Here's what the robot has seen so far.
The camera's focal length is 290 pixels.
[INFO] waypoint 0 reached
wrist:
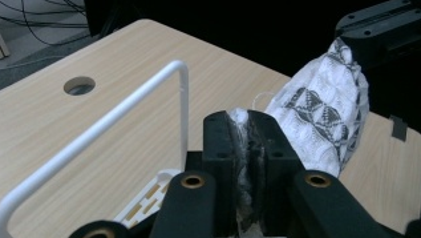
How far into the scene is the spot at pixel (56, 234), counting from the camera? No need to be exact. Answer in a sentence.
By my estimate, the spot at pixel (56, 234) is 0.31 m from the camera.

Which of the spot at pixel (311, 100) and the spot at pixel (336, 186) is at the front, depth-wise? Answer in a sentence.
Of the spot at pixel (336, 186) and the spot at pixel (311, 100), the one nearer the lens is the spot at pixel (336, 186).

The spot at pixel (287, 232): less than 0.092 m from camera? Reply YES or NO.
YES

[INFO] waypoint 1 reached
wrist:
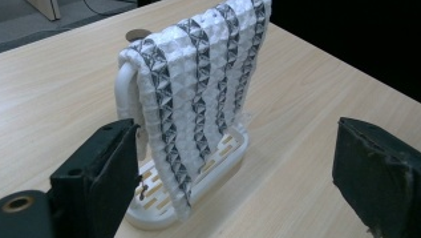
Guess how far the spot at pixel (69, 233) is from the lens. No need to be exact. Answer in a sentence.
Seen from the camera, the spot at pixel (69, 233) lies at a depth of 0.06 m.

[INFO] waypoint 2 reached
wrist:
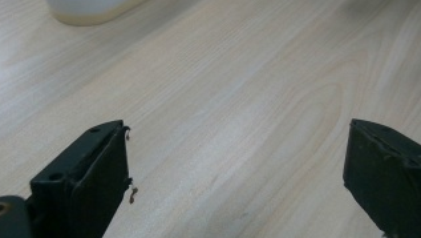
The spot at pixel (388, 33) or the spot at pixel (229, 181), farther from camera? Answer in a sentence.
Measured from the camera, the farther of the spot at pixel (388, 33) and the spot at pixel (229, 181) is the spot at pixel (388, 33).

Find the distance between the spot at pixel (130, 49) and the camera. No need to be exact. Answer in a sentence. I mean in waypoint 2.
The distance from the camera to the spot at pixel (130, 49) is 0.21 m.

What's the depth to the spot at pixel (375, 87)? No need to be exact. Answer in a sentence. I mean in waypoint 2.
The spot at pixel (375, 87) appears at a camera distance of 0.19 m.

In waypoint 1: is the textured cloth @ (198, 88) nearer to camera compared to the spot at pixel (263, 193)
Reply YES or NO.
YES

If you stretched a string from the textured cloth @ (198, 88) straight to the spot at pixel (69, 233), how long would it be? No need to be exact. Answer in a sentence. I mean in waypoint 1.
The Euclidean distance from the textured cloth @ (198, 88) to the spot at pixel (69, 233) measures 0.14 m.

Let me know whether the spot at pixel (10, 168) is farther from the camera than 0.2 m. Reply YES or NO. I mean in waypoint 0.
YES

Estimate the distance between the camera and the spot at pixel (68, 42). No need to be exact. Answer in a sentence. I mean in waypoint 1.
The distance from the camera to the spot at pixel (68, 42) is 0.47 m.

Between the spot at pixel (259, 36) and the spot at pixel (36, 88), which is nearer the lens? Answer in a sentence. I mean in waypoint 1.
Measured from the camera, the closer of the spot at pixel (36, 88) and the spot at pixel (259, 36) is the spot at pixel (259, 36).

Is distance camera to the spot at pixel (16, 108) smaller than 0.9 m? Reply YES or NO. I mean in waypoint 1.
YES

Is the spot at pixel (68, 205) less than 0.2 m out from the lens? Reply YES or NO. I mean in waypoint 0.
NO

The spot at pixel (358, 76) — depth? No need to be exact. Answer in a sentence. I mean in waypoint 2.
The estimated depth of the spot at pixel (358, 76) from the camera is 0.19 m.

